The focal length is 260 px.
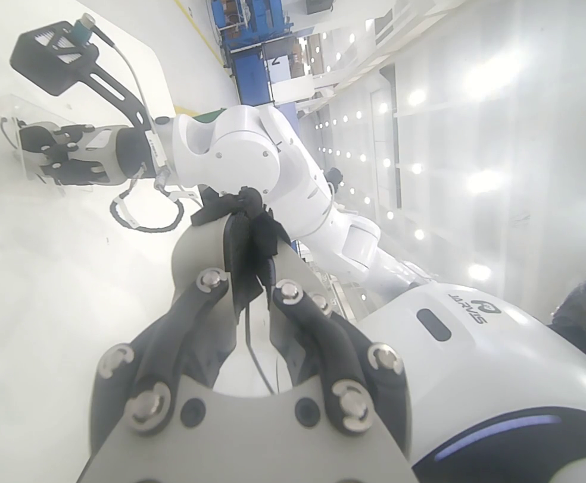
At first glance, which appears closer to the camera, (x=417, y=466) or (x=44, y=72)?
(x=44, y=72)

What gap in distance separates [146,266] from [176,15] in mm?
3641

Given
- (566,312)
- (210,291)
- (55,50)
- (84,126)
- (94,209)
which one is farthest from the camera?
(566,312)

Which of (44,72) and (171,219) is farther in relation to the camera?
(171,219)

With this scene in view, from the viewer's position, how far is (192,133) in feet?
0.84

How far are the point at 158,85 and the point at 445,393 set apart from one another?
0.88 m

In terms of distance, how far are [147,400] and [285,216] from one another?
27.7cm

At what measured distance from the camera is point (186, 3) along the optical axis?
3.01 m

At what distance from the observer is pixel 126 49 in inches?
20.63

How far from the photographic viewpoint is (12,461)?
0.22m

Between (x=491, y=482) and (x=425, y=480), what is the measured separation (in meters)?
0.07

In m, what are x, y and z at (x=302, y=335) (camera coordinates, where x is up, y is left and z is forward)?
(-0.027, -0.002, 0.082)

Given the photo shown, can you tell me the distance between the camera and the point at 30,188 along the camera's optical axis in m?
0.27

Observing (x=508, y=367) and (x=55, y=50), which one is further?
(x=508, y=367)

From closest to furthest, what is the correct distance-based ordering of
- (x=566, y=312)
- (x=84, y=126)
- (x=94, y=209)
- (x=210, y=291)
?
(x=210, y=291) → (x=84, y=126) → (x=94, y=209) → (x=566, y=312)

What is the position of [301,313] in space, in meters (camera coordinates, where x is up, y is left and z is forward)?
(-0.022, -0.002, 0.084)

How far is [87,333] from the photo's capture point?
1.065ft

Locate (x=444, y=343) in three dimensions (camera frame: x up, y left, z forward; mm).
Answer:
(-140, -207, 421)

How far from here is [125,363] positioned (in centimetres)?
6.7

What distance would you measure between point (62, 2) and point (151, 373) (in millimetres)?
605

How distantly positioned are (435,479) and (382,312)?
8.90 inches

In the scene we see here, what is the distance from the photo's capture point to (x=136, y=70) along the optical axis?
0.55m

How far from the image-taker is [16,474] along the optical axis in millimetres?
225
